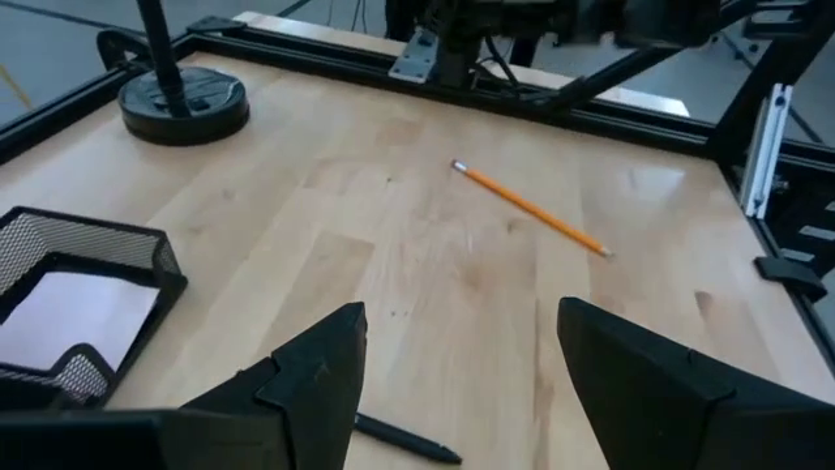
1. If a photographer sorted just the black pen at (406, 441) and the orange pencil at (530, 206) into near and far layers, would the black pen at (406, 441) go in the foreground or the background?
The foreground
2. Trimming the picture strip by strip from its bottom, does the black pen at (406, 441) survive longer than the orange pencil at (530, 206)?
No
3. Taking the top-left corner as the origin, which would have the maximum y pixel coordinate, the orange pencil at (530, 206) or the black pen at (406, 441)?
The black pen
